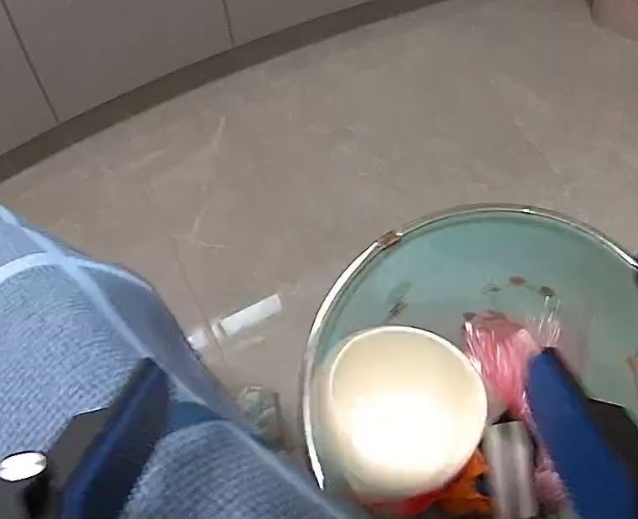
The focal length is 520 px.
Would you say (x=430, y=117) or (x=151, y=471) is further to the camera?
(x=430, y=117)

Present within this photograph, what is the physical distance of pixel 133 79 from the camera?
101.8cm

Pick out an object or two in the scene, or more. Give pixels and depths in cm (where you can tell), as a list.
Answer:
- teal basin [475,259]: 32.6 cm
- blurred pink plastic wrapper [505,351]
- white paper cup [400,418]

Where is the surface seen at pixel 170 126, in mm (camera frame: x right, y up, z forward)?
(-322, 282, 1058)

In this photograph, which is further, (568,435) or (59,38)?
(59,38)

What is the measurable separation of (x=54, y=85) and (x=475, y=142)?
0.856 meters

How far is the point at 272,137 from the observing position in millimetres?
991

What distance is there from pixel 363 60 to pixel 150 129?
1.658 feet

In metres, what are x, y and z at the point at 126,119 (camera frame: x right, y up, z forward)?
(-0.441, 0.310, 1.087)

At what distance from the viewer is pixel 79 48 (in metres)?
0.903

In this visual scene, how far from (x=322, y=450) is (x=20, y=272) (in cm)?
15.7

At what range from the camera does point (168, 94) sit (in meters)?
1.095

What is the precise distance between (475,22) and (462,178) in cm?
58.5

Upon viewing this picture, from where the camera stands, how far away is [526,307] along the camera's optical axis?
35.8cm

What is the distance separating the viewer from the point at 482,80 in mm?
1035

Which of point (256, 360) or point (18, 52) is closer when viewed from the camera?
point (256, 360)

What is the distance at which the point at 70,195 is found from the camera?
97.1 centimetres

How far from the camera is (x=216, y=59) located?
3.585ft
